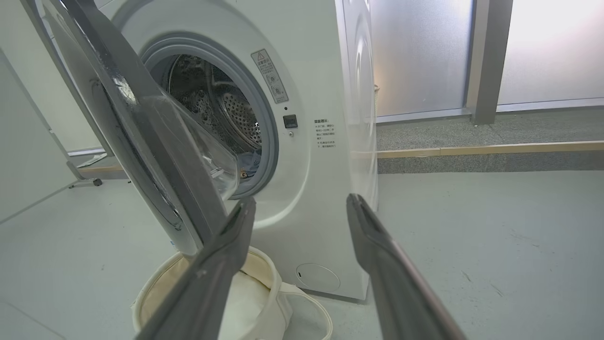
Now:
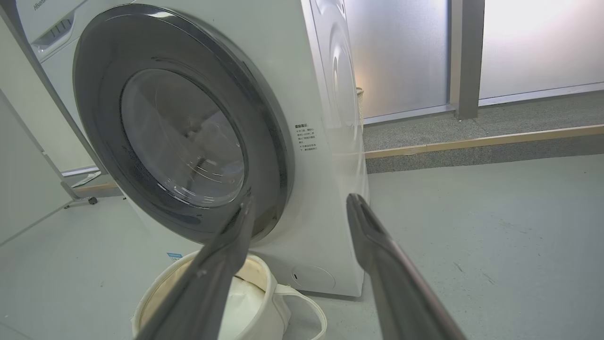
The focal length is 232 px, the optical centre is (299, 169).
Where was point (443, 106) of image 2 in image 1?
[459, 110]
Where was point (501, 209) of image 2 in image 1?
[513, 220]
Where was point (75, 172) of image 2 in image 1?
[81, 152]
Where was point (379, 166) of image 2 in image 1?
[389, 167]
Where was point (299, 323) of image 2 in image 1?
[300, 321]
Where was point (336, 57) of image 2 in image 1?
[359, 53]
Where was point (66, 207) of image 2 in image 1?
[70, 186]
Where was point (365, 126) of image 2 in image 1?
[378, 125]
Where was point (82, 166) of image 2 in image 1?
[89, 147]
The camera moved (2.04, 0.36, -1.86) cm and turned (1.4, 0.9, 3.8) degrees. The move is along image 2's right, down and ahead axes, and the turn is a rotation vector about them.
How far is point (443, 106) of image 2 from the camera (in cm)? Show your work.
Match in image 1: (459, 110)
Lens distortion: small
With the camera's turn undone = (459, 110) rotated by (-1.4, -0.9, -3.8) degrees = (449, 106)
Shift in x = 449 − 443 = 6 px, too small to triangulate
Depth ≈ 121.4 cm
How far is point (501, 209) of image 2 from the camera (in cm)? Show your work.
Match in image 1: (513, 220)
Lens distortion: too large to triangulate
Depth ≈ 75.6 cm
